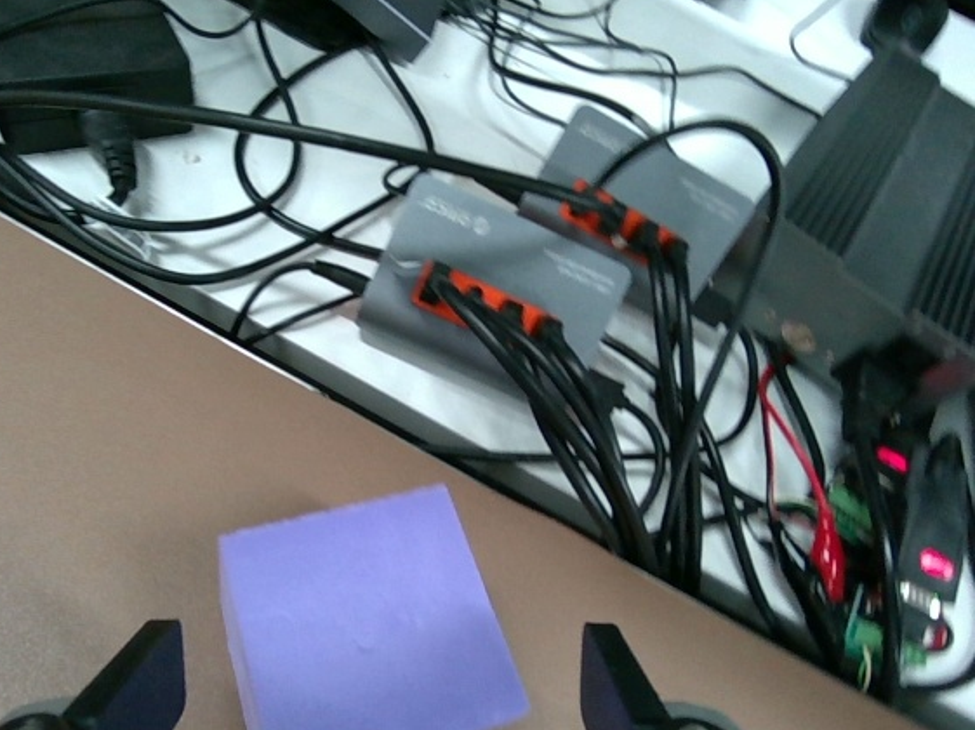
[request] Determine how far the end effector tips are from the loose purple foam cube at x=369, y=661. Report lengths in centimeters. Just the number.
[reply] 1.1
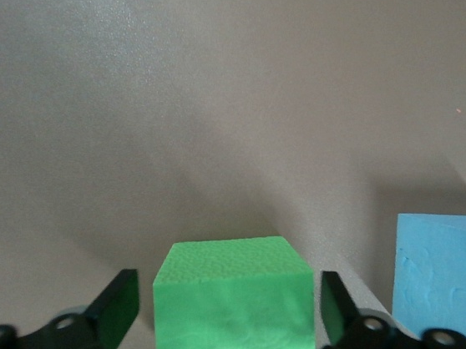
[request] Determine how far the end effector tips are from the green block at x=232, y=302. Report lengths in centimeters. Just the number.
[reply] 5.1
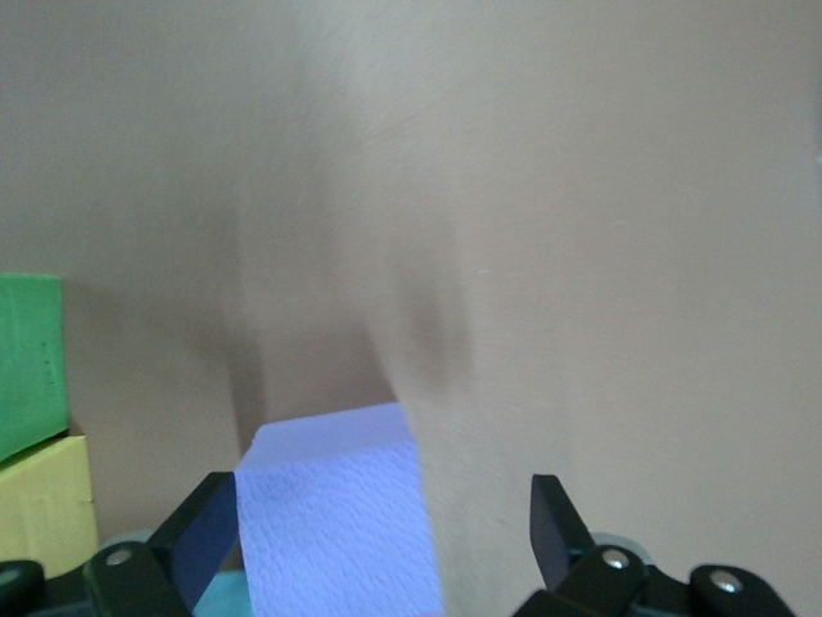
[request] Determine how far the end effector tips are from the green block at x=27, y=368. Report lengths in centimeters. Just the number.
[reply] 13.7
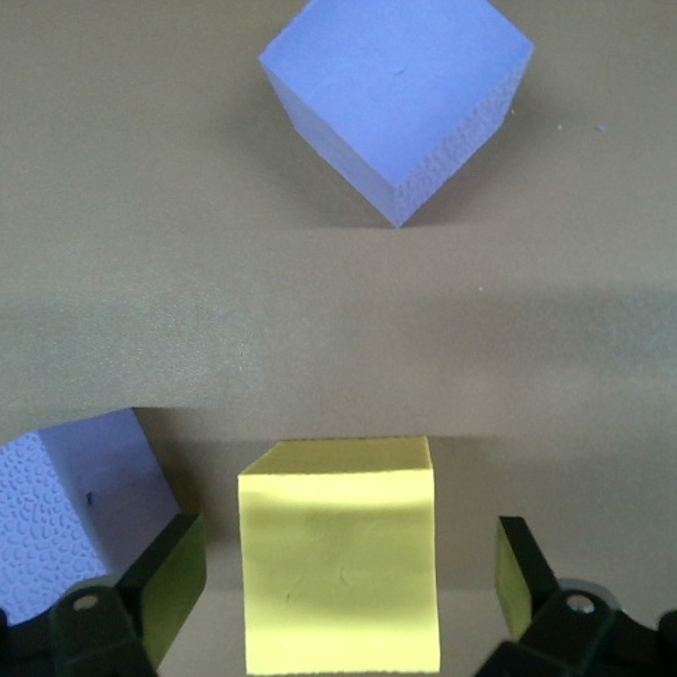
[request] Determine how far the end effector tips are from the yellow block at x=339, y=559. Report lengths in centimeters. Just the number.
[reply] 0.4
